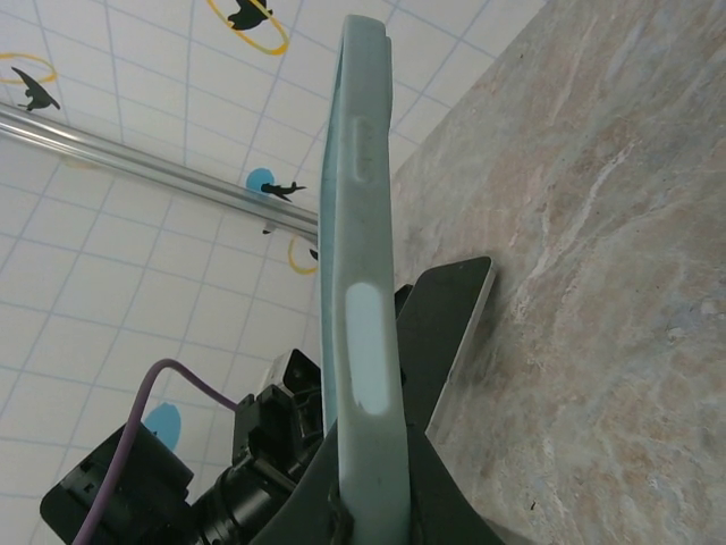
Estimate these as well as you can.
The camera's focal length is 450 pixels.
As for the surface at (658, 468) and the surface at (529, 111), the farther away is the surface at (529, 111).
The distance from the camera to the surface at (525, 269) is 288 millimetres.
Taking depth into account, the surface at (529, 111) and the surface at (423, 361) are 208 millimetres apart.
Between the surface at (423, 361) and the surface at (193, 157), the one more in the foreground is the surface at (423, 361).
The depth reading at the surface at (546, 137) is 311 millimetres.
